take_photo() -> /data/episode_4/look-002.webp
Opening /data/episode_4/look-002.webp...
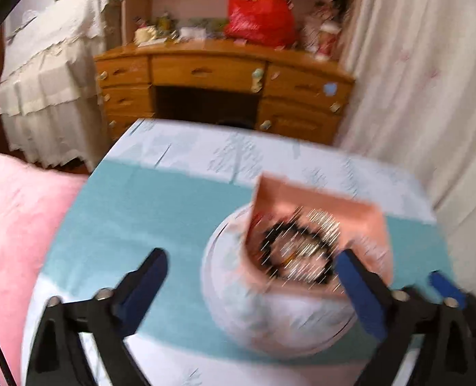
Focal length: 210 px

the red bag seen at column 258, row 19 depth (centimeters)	62.7
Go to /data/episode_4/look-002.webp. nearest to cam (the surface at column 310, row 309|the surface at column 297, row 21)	surface at column 310, row 309
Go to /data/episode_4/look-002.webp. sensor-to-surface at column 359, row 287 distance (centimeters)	7.9
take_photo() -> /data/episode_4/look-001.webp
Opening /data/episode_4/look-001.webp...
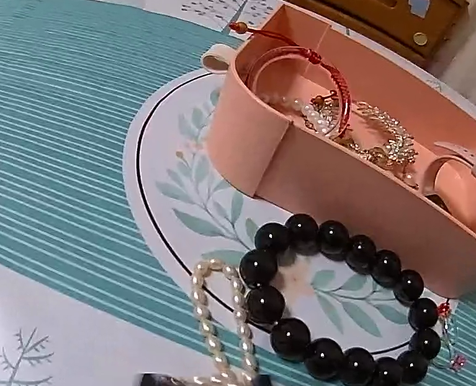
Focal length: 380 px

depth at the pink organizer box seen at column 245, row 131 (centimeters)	15.9
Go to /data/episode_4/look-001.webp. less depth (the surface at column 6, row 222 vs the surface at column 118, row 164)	surface at column 6, row 222
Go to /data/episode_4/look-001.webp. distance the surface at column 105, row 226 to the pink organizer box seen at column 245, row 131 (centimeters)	7.0
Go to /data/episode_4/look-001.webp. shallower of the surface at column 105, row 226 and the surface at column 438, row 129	surface at column 105, row 226
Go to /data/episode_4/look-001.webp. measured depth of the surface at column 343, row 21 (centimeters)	78.2
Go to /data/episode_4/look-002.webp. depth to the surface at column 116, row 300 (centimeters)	6.6
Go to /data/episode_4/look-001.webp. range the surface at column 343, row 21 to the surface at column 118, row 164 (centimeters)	77.9
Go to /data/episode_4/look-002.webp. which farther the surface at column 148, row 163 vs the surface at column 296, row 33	surface at column 296, row 33
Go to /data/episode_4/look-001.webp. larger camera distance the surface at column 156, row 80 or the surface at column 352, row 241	surface at column 156, row 80
